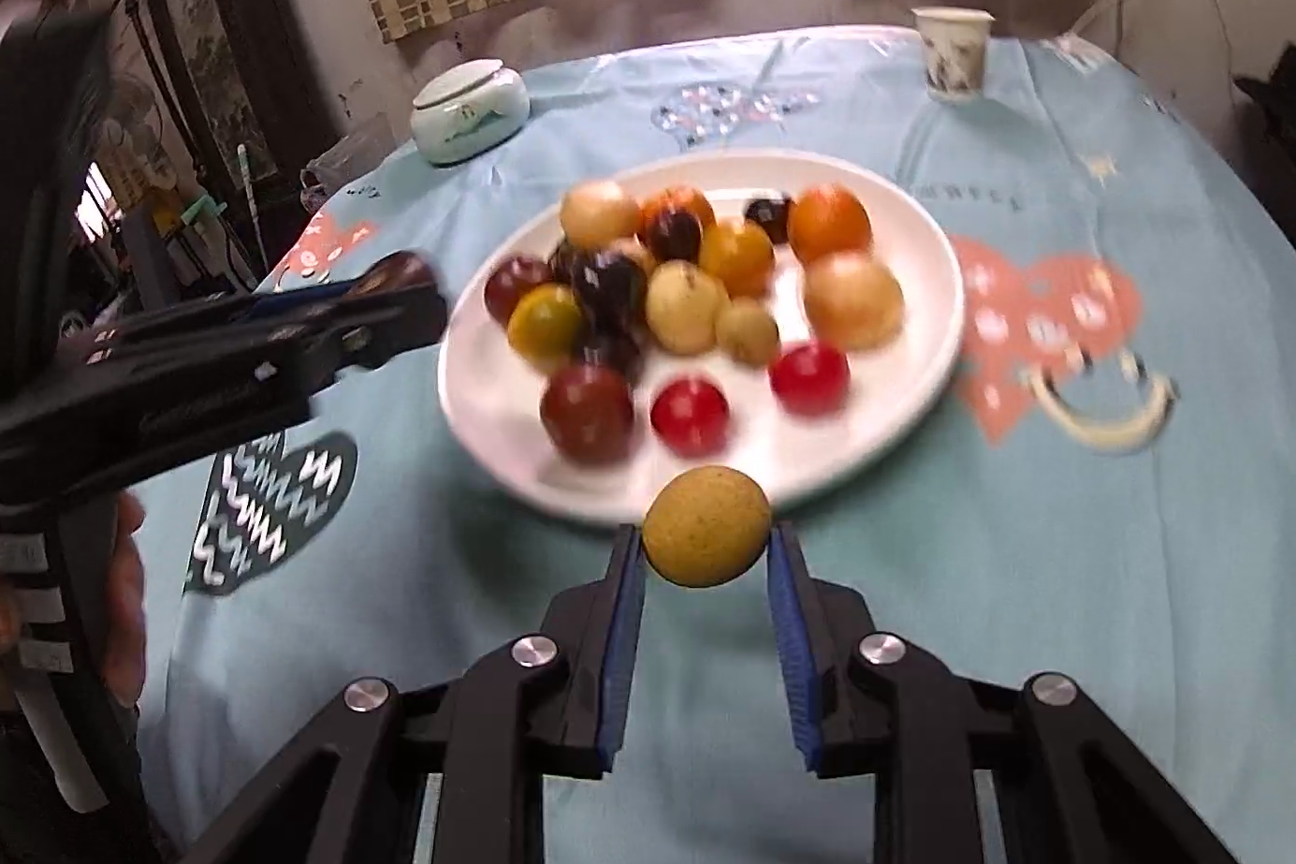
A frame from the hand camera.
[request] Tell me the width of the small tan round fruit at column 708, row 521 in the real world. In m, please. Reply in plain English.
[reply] The true width of the small tan round fruit at column 708, row 521 is 0.028 meters.
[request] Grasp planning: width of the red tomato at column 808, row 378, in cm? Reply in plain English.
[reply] The real width of the red tomato at column 808, row 378 is roughly 3.1 centimeters.
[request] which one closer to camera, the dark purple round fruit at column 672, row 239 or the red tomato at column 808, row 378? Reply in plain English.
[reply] Between the red tomato at column 808, row 378 and the dark purple round fruit at column 672, row 239, the nearer to the camera turns out to be the red tomato.
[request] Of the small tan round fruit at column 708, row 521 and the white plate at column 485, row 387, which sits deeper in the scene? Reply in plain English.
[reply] Of the small tan round fruit at column 708, row 521 and the white plate at column 485, row 387, the one sitting further away is the white plate.
